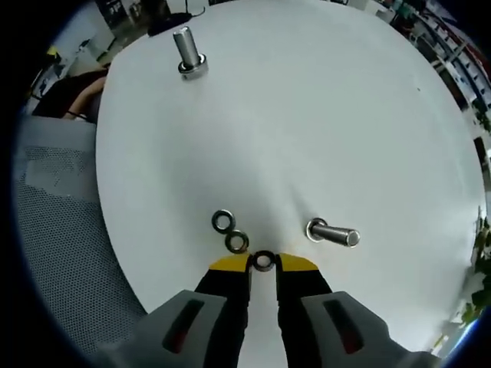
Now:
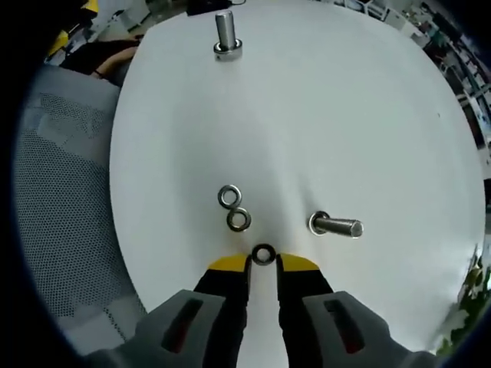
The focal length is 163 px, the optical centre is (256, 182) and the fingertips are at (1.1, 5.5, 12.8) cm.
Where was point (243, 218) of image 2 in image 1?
[240, 240]
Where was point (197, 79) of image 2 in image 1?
[168, 104]
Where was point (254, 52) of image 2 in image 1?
[221, 64]
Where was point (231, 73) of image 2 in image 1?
[201, 92]
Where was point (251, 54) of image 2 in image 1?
[218, 66]
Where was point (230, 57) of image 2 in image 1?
[197, 74]
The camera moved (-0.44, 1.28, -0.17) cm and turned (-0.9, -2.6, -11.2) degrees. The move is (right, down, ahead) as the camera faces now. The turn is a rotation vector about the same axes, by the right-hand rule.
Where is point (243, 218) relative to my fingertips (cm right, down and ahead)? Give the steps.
In image 1: (240, 240)
Lens distortion: too large to triangulate
Depth ~ 12.8 cm
Right of the camera = (x - centre x) * depth / focal length = (243 - 256) * 12.8 / 163 = -1.0 cm
Down from the camera = (y - centre y) * depth / focal length = (218 - 182) * 12.8 / 163 = 2.8 cm
Offset = (right, down, depth) - fingertips = (-1.0, 2.8, 12.8) - (1.1, 5.5, 12.8) = (-2.1, -2.7, 0.0) cm
Between the fingers? no
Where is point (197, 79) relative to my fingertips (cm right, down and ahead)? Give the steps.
In image 1: (168, 104)
Lens distortion: too large to triangulate
Depth ~ 15.4 cm
Right of the camera ~ -7.0 cm
Down from the camera ~ -12.2 cm
Offset = (right, down, depth) - fingertips = (-7.0, -12.2, 15.4) - (1.1, 5.5, 12.8) = (-8.1, -17.7, 2.6) cm
Between the fingers? no
